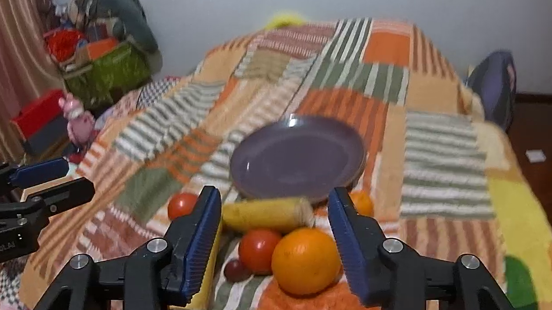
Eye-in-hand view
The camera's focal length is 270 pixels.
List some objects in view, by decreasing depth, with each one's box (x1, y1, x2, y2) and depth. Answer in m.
green bag: [64, 42, 150, 110]; 1.329 m
dark backpack: [466, 50, 516, 131]; 1.041 m
pink pig toy: [58, 93, 98, 149]; 0.898 m
gray plate: [230, 115, 366, 204]; 0.386 m
red tomato: [168, 192, 198, 221]; 0.302 m
orange fruit: [349, 190, 374, 217]; 0.276 m
red tomato: [238, 229, 281, 274]; 0.237 m
orange fruit: [271, 227, 341, 296]; 0.203 m

